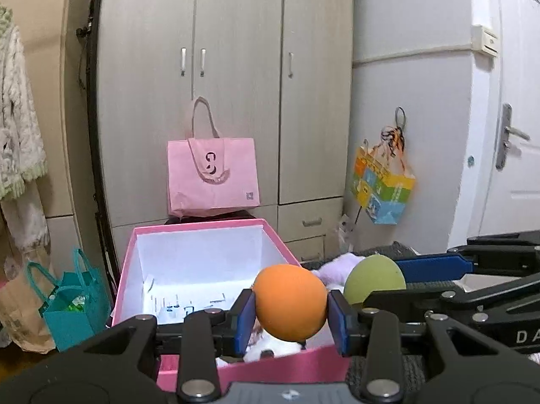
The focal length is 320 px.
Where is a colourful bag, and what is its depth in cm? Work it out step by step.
Position in the image: (212, 175)
Edges: (167, 157), (255, 155)
Span in the image = √((255 - 167)² + (157 - 155)²) = 88 px
Actual span ≈ 31.3 cm
Distance from the camera = focal length × actual span / span in the image = 320 × 31.3 / 88 = 113.8 cm
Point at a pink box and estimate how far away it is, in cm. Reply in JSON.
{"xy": [186, 264], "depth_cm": 47.4}
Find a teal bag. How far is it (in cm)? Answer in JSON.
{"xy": [72, 323], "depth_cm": 79.6}
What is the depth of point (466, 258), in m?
0.18
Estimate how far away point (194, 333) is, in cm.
9.1
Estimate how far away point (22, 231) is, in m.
0.89
